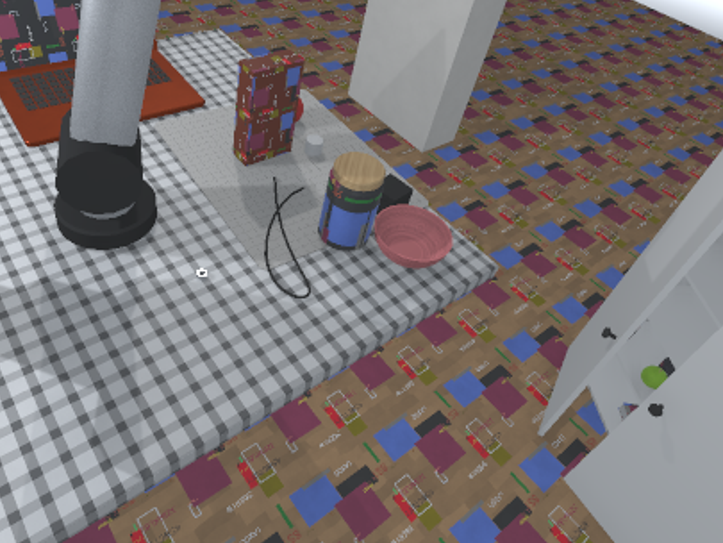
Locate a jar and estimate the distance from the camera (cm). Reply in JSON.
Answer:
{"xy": [350, 200], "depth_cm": 76.8}

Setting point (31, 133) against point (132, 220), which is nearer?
point (132, 220)

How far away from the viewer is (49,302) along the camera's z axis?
2.250 ft

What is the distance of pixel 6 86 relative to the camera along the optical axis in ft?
3.042

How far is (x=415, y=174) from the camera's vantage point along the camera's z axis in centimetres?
245.5

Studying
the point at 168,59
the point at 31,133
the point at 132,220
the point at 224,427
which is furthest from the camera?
the point at 168,59

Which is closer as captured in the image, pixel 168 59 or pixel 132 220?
pixel 132 220

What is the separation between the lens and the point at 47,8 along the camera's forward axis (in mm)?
945

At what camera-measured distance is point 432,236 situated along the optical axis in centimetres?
88.4

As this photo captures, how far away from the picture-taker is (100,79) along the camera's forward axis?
598 mm

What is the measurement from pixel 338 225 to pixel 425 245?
15.4 cm

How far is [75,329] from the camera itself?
67.1cm

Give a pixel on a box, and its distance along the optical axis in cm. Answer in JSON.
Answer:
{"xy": [266, 106], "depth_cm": 86.6}

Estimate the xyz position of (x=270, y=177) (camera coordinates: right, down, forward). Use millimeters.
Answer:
(-150, -156, 924)

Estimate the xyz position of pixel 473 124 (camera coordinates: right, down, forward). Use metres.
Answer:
(0.551, -0.733, 2.824)

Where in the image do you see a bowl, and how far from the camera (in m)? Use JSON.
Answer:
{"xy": [413, 236], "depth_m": 0.893}

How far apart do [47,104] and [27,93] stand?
0.160ft

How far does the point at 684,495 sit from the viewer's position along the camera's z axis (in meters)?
1.367

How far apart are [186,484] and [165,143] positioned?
89.2 cm

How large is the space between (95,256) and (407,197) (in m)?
0.469
